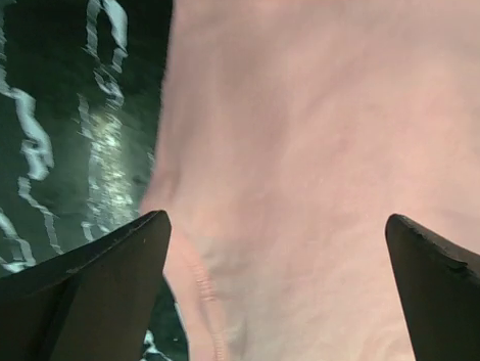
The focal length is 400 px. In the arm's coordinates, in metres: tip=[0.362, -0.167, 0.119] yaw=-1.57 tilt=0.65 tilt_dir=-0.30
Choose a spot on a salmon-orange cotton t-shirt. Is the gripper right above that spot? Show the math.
Salmon-orange cotton t-shirt: pixel (366, 74)
Spot straight below the gripper: (239, 160)
Offset right in the picture ~ 0.085 m
Offset up in the picture ~ 0.055 m
Picture right, in the arm's axes = (cos(yaw), sin(yaw)) = (cos(-1.57), sin(-1.57)) = (0.001, -1.000)
Picture up, in the arm's axes = (-sin(yaw), cos(yaw)) = (1.000, 0.001)
Move = offset right * picture right + offset up * picture up = 0.085 * (0.001, -1.000) + 0.055 * (1.000, 0.001) = (0.055, -0.085) m
New position = tip + move = (0.362, -0.167) + (0.055, -0.085) = (0.417, -0.252) m
Distance to move = sqrt(0.055**2 + (-0.085)**2) = 0.101 m
Lined up (within 0.02 m)? 0.101 >= 0.02, so no
